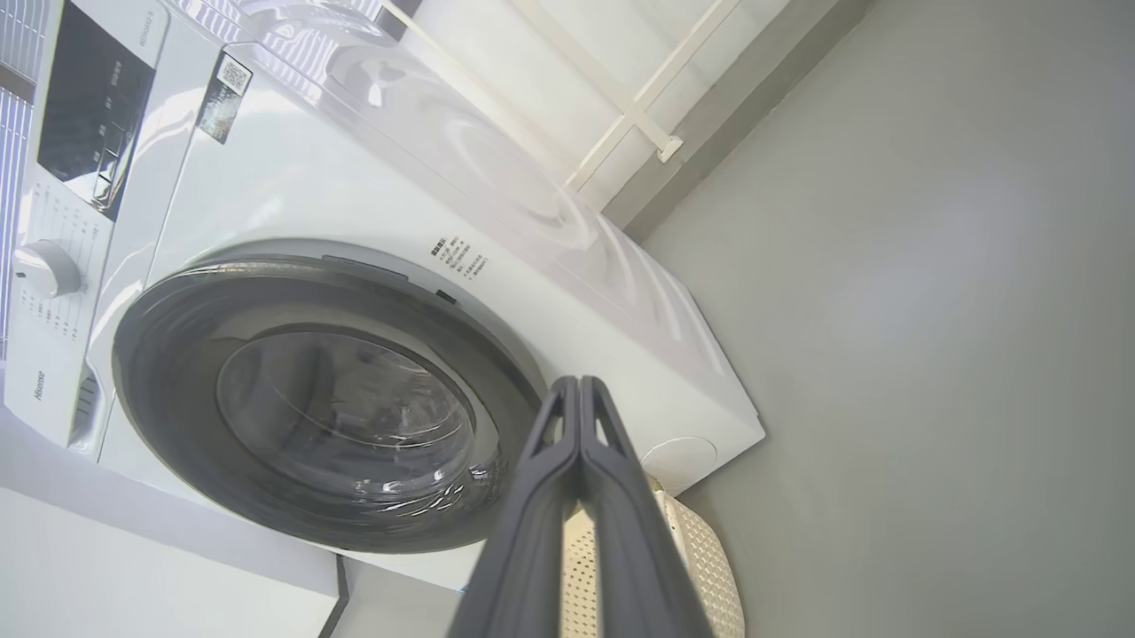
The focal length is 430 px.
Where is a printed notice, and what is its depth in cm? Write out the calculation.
Pixel: (466, 262)
Endpoints: (439, 240), (479, 272)
Apparent size = √((479 − 439)² + (272 − 240)²) = 51 px
True size ≈ 4.6 cm
Distance from the camera = focal length × true size ÷ apparent size = 430 × 4.6 ÷ 51 = 38.8 cm
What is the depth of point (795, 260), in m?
0.70
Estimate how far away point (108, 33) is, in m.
0.30
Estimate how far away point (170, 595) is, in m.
1.33
